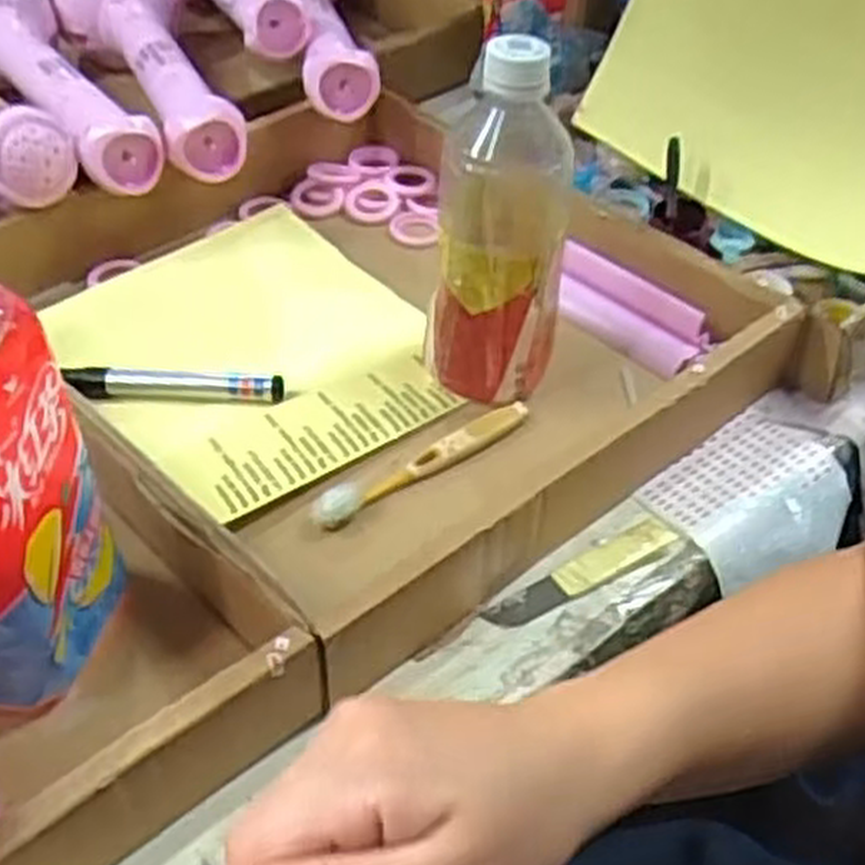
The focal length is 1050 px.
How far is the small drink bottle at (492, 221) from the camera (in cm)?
55.5
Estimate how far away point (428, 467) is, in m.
0.552
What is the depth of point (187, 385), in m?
0.582
